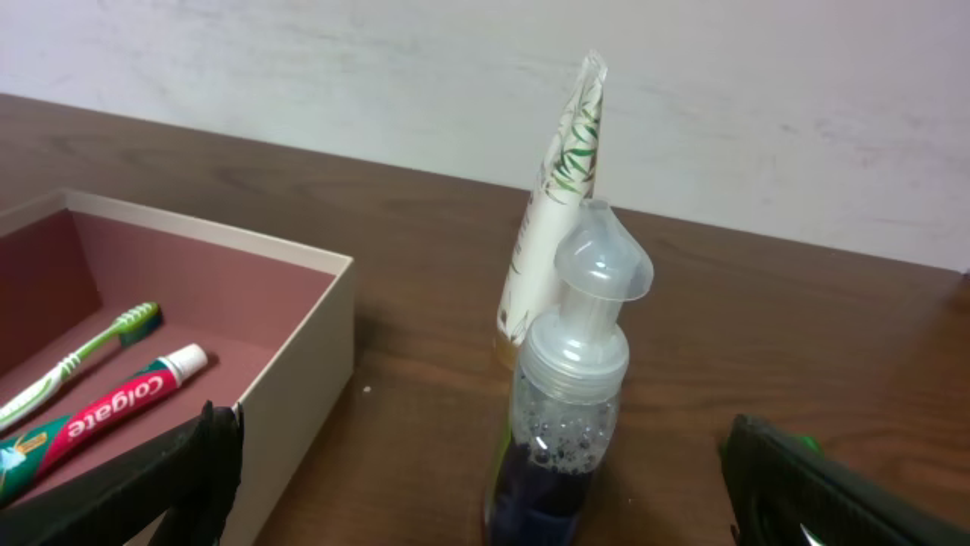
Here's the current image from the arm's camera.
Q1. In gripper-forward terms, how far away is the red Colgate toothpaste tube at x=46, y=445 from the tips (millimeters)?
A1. Approximately 105 millimeters

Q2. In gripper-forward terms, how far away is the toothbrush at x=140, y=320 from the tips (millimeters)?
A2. Approximately 192 millimeters

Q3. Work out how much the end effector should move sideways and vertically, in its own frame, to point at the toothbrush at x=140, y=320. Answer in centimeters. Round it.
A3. Left by 21 centimeters, down by 8 centimeters

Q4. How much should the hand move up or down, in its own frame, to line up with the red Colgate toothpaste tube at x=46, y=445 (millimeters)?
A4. Down by 102 millimeters

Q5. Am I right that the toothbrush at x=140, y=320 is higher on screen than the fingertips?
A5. Yes

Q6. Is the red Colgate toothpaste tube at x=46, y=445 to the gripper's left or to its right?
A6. Left

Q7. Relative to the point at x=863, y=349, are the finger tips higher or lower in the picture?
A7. Lower

